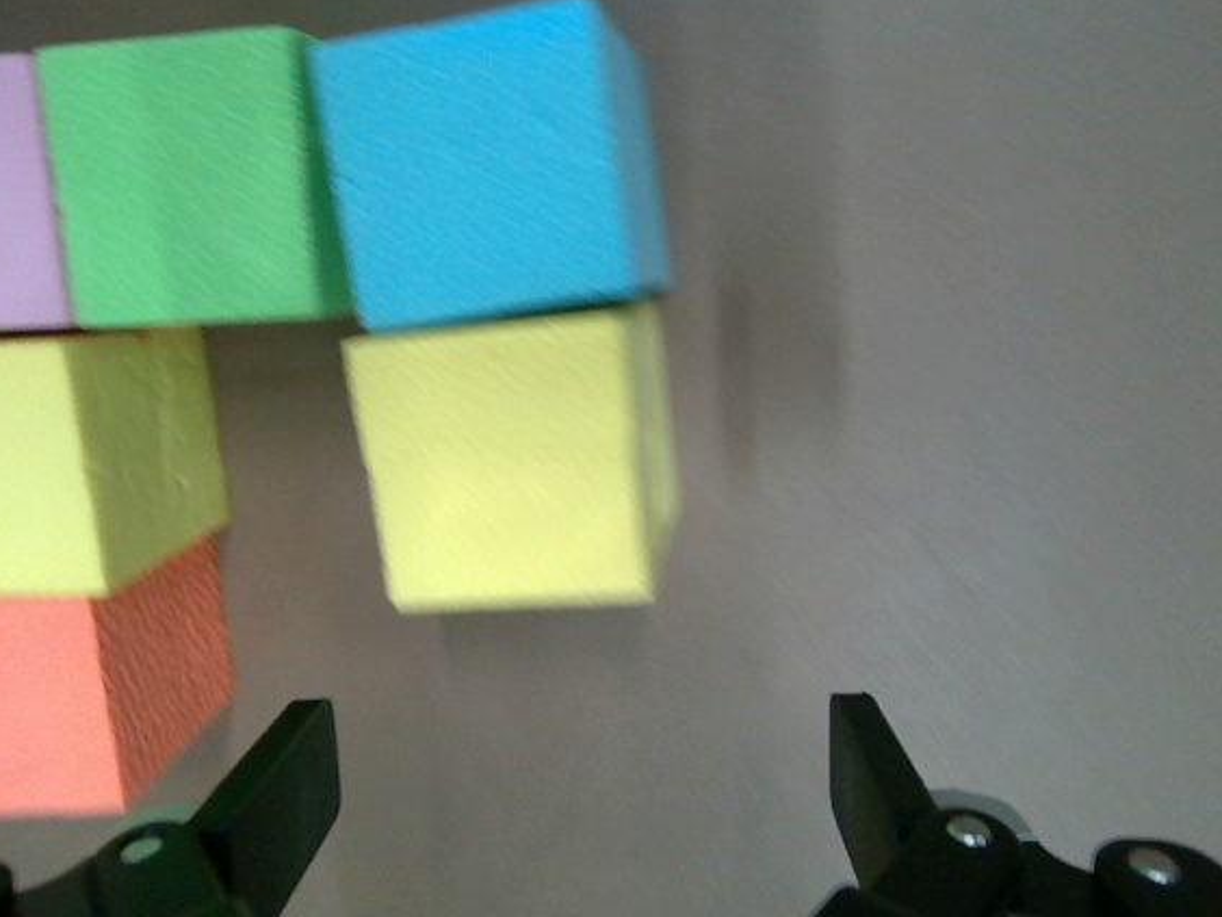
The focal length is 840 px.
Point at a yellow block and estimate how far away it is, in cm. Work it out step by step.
Location: (516, 438)
Endpoints: (500, 324), (534, 606)
Size in the image = sqrt((534 - 500)**2 + (606 - 324)**2) = 284 px
Physical size ~ 6.0 cm
Distance from the camera = focal length * physical size / size in the image = 840 * 6.0 / 284 = 17.7 cm
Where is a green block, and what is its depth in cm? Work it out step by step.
Location: (189, 170)
Endpoints: (173, 35), (212, 321)
Size in the image = sqrt((212 - 173)**2 + (321 - 35)**2) = 289 px
Physical size ~ 5.9 cm
Distance from the camera = focal length * physical size / size in the image = 840 * 5.9 / 289 = 17.1 cm
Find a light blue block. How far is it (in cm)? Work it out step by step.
Location: (488, 137)
Endpoints: (467, 19), (519, 313)
Size in the image = sqrt((519 - 467)**2 + (313 - 19)**2) = 299 px
Physical size ~ 5.8 cm
Distance from the camera = focal length * physical size / size in the image = 840 * 5.8 / 299 = 16.3 cm
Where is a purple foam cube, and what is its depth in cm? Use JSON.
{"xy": [1, 246], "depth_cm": 18.3}
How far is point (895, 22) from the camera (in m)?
0.208
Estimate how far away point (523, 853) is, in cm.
26.4
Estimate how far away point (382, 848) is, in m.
0.271
